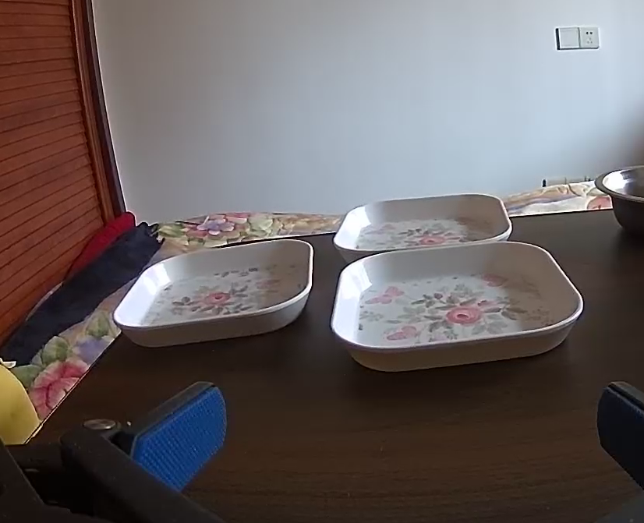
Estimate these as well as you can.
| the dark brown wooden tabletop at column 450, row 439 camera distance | 0.8 feet |
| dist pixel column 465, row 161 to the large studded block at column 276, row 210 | Not in view |
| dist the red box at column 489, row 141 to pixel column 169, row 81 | Not visible |
